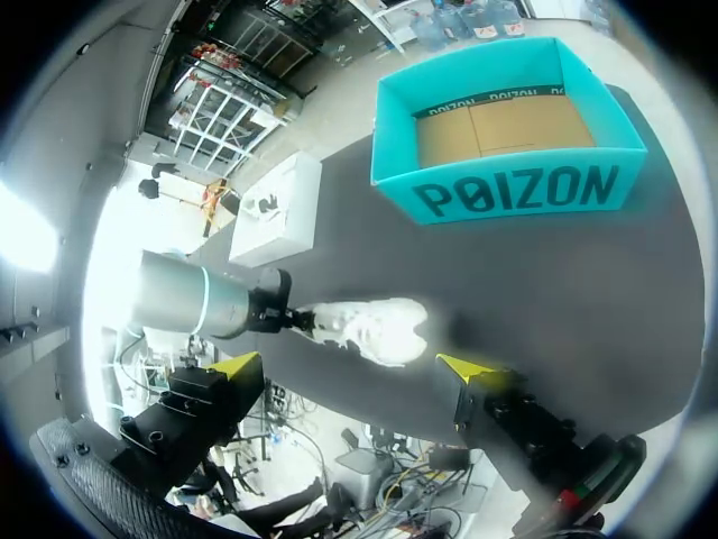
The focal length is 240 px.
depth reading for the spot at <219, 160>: 4.19 meters
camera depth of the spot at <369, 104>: 1.88 meters
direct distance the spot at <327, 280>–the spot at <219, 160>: 5.21 meters
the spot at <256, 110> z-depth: 2.64 meters
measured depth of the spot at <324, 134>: 2.26 meters
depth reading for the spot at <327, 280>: 0.57 meters
